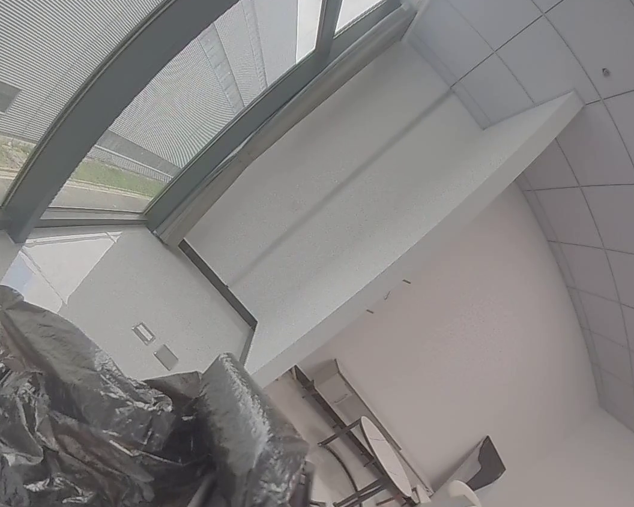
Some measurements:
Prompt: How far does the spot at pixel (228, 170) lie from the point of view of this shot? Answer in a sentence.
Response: The spot at pixel (228, 170) lies at roughly 248.6 cm from the camera.

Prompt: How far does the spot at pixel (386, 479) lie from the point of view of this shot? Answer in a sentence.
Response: The spot at pixel (386, 479) lies at roughly 171.0 cm from the camera.

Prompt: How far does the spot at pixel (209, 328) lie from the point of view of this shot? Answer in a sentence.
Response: The spot at pixel (209, 328) lies at roughly 206.4 cm from the camera.

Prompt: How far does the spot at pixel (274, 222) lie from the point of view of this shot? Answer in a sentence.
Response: The spot at pixel (274, 222) lies at roughly 284.6 cm from the camera.

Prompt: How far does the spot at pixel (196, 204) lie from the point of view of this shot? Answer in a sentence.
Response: The spot at pixel (196, 204) lies at roughly 245.2 cm from the camera.

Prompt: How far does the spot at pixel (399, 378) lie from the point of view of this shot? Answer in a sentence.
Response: The spot at pixel (399, 378) lies at roughly 290.8 cm from the camera.

